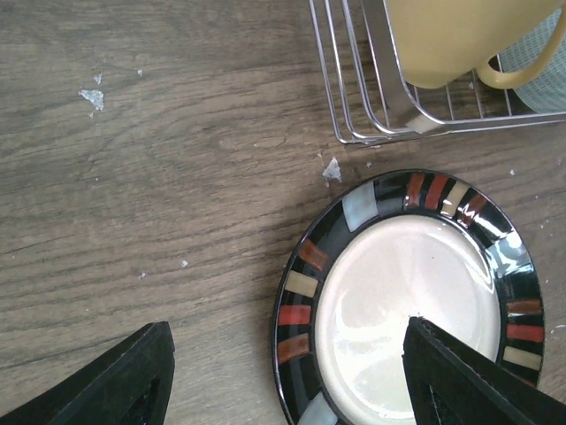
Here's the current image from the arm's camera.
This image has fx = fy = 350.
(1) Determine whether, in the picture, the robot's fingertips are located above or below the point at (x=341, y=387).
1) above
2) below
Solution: 1) above
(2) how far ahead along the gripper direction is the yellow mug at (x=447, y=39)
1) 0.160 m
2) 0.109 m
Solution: 1) 0.160 m
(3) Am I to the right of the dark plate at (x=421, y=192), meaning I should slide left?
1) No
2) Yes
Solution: 1) No
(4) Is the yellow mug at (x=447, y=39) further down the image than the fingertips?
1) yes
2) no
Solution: 2) no
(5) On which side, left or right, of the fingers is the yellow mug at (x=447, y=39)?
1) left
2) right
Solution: 2) right
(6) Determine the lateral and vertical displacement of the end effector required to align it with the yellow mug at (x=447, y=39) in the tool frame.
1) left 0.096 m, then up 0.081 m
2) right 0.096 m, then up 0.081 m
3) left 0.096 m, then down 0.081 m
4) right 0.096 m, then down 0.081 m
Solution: 2) right 0.096 m, then up 0.081 m
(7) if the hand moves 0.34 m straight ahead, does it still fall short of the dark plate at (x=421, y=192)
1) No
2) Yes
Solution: 1) No
